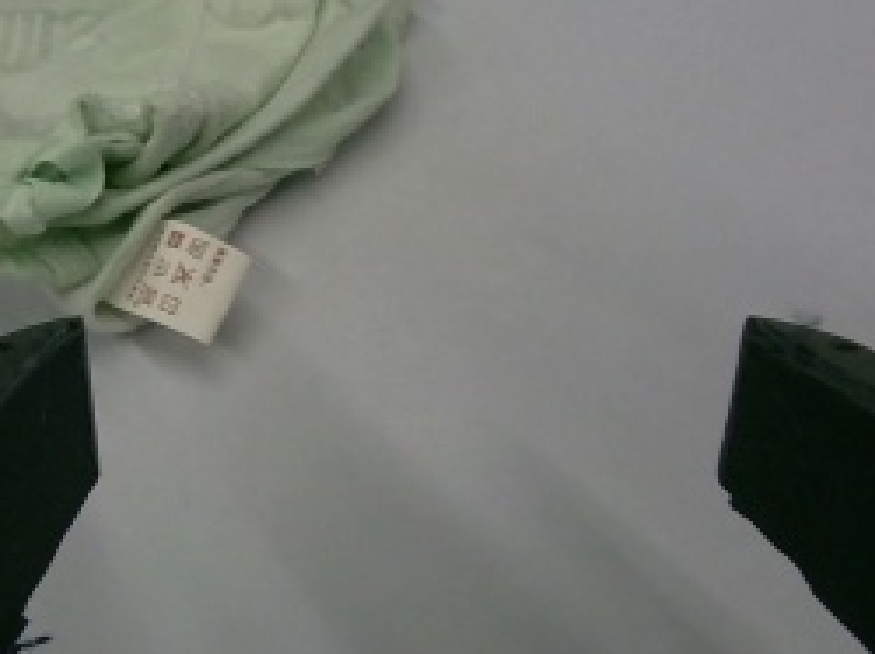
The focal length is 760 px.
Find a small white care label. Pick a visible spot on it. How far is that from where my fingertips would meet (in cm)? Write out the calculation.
Where the fingertips would meet: at (398, 344), depth ~ 11.2 cm
Small white care label: at (180, 285), depth ~ 16.3 cm
Forward = object depth - fingertip depth = 16.3 - 11.2 = 5.1 cm
Right of the fingertips ~ -4.3 cm
Down from the fingertips ~ -1.0 cm
Straight-line distance = sqrt(forward**2 + right**2 + down**2) = sqrt(5.1**2 + (-4.3)**2 + (-1.0)**2) = 6.7 cm
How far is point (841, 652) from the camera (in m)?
0.113
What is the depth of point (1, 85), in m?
0.180
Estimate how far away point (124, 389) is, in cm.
15.6
